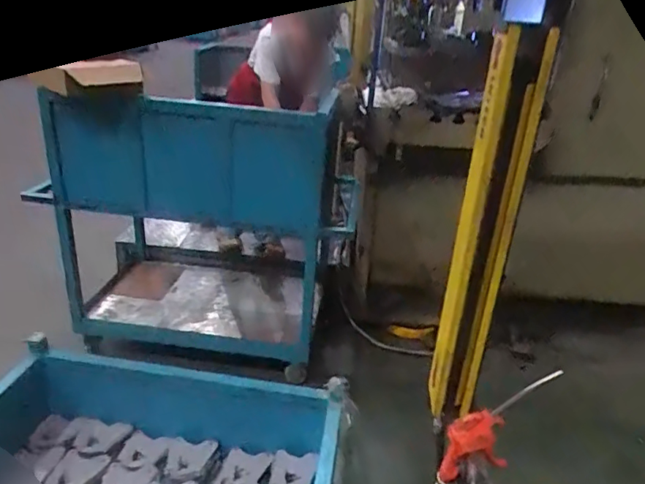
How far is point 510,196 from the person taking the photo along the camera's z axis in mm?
586

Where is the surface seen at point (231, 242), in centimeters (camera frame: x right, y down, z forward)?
(-50.9, 0.2, 289.4)

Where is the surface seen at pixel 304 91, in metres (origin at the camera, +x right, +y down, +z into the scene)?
(-0.086, -0.721, 2.482)

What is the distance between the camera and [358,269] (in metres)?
2.75

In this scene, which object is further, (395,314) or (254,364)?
(395,314)

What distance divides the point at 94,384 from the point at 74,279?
0.82 metres

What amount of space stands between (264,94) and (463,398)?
2032mm

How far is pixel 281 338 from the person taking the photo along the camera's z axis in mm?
2182

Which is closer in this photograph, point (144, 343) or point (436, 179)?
point (144, 343)

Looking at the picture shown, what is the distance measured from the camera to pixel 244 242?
293.7 cm

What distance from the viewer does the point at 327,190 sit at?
2.61 meters

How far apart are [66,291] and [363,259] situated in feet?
4.70

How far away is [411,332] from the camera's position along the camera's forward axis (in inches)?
97.15

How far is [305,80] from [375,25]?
39.7cm

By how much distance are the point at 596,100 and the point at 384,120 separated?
99.6 centimetres

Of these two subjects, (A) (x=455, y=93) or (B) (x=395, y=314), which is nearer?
(A) (x=455, y=93)

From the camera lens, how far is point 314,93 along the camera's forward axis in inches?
102.21

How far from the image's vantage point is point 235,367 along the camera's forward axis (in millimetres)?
2168

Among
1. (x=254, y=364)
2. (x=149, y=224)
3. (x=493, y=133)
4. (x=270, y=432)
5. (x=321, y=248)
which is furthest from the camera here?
(x=149, y=224)

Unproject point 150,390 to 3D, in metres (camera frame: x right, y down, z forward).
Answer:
(-0.537, 0.462, 1.613)

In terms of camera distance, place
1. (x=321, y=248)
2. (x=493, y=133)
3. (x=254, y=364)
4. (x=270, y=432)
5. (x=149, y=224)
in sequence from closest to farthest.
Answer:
(x=493, y=133)
(x=270, y=432)
(x=254, y=364)
(x=321, y=248)
(x=149, y=224)

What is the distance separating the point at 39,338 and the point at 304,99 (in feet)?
5.25

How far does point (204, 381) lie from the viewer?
1576 mm
